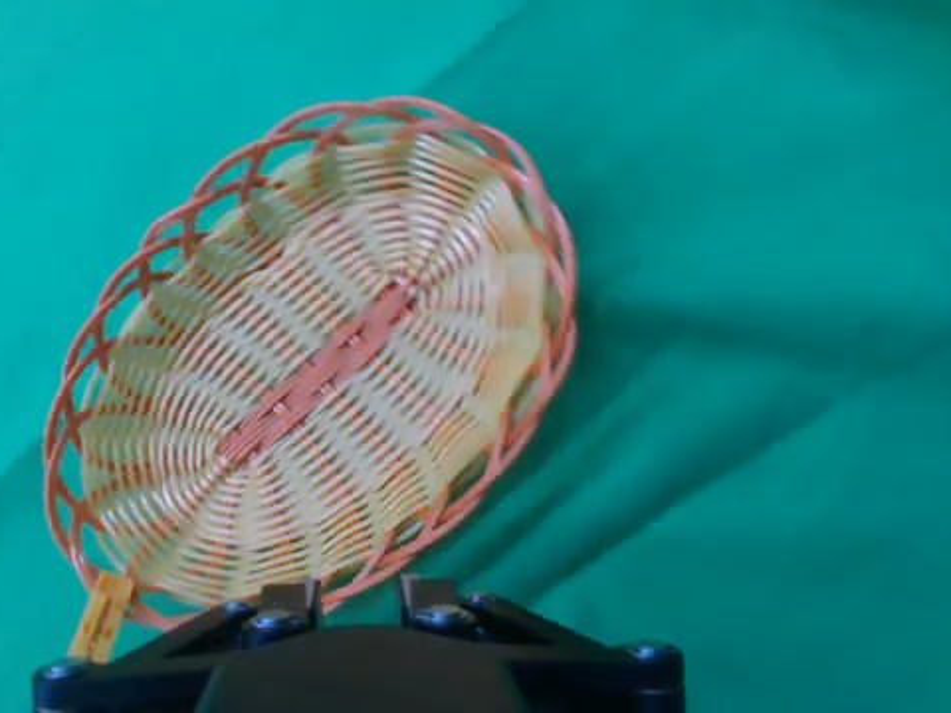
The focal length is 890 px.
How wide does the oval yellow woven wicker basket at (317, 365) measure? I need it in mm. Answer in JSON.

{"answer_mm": 212}

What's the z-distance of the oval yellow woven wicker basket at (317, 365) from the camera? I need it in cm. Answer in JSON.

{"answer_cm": 33.6}

